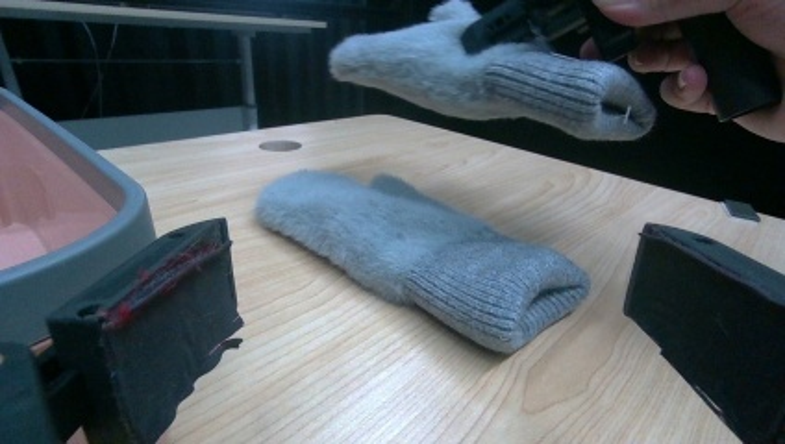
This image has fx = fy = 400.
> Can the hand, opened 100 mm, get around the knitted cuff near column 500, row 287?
Yes
